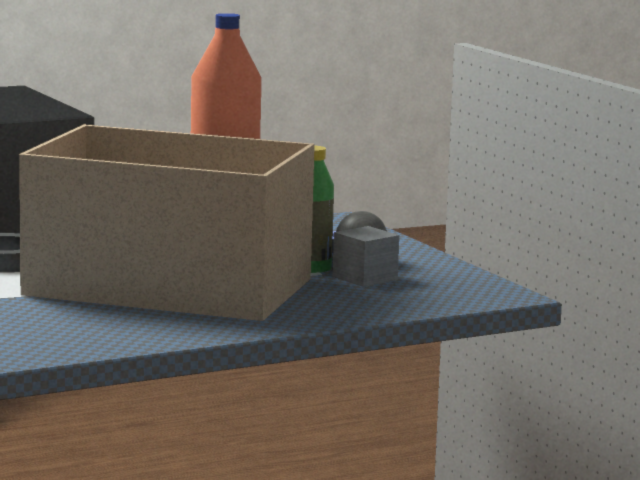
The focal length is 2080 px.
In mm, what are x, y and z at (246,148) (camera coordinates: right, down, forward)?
(-90, -112, 2554)

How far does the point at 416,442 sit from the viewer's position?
15.428 ft

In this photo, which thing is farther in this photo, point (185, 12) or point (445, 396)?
point (185, 12)

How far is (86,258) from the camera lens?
2430 mm

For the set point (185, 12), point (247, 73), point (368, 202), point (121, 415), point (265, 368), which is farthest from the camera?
point (368, 202)

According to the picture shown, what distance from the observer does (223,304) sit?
239.7 cm

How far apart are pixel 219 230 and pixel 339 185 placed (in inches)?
165.35

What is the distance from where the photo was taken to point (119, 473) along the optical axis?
175.37 inches

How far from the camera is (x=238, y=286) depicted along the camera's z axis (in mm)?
2387

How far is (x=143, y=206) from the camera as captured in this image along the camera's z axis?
7.861ft

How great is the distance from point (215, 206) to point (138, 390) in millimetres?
2684

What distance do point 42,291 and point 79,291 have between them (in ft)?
0.154

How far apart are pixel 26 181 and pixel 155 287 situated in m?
0.196

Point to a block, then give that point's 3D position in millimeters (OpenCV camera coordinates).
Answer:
(365, 256), at (55, 20, 2540)

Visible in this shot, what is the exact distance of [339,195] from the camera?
6579mm

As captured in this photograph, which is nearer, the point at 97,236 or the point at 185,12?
the point at 97,236

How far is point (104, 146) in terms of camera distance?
260.5 cm

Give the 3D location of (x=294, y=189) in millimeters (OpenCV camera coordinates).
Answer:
(-30, -60, 2467)
